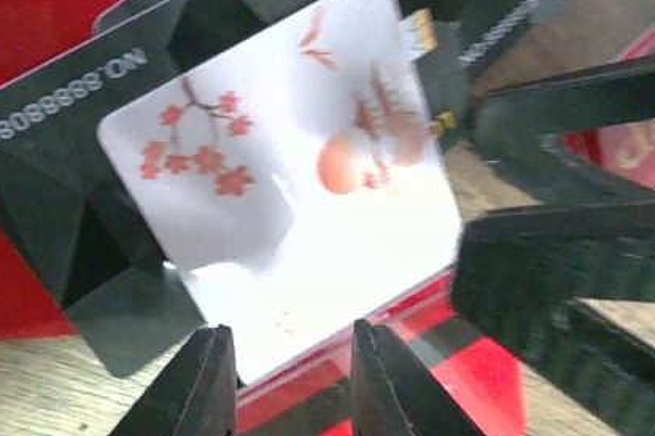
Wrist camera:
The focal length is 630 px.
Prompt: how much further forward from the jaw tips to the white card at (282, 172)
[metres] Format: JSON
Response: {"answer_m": 0.025}

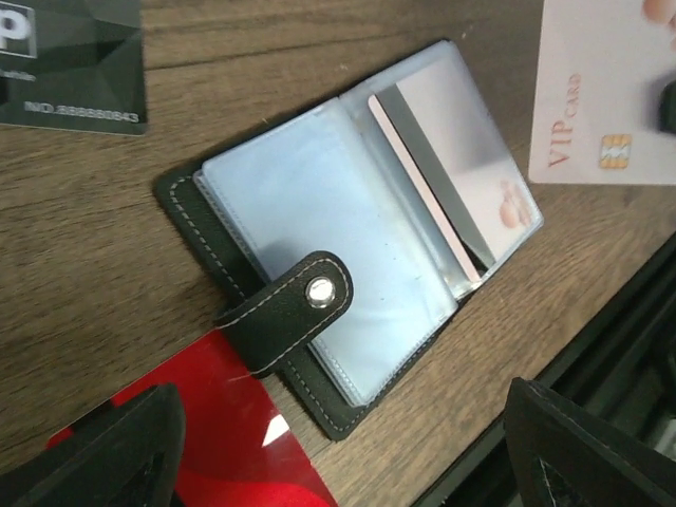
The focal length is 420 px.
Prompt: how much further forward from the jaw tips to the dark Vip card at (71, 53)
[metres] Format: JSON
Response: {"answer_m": 0.060}

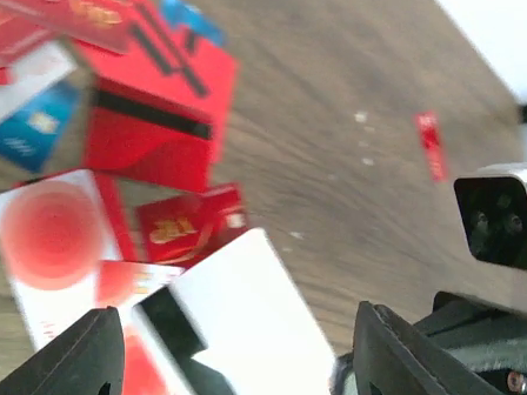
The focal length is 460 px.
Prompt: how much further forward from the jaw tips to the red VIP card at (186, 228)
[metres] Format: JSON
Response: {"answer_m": 0.169}

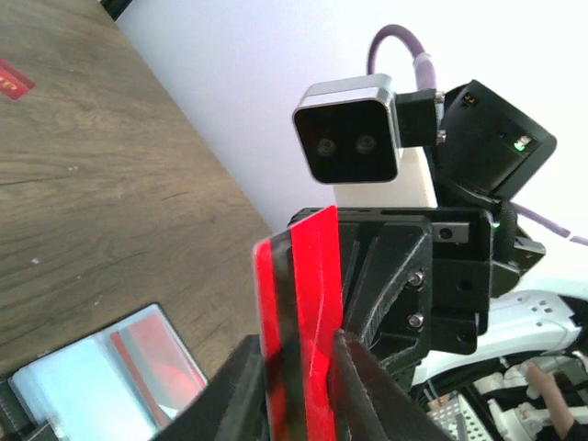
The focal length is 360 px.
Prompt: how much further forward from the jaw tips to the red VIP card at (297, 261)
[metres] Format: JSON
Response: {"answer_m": 0.006}

